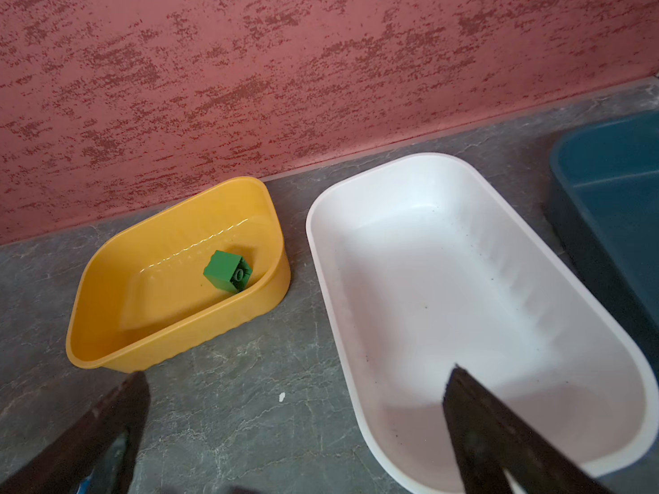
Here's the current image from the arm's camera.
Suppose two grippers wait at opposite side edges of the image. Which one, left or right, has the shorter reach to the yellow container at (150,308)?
Left.
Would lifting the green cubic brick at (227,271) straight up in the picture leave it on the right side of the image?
No.
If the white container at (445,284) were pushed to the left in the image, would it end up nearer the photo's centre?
Yes.
